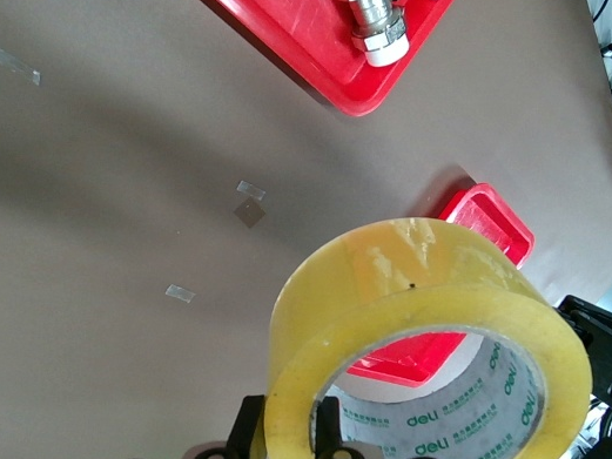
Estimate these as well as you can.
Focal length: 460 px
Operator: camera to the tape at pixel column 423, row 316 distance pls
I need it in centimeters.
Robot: 13.3 cm
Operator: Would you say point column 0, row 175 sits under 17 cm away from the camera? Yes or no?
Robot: no
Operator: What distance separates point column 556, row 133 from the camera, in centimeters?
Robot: 67.9 cm
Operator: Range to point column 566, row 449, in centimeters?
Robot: 16.2 cm
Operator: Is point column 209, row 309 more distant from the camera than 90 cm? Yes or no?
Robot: no
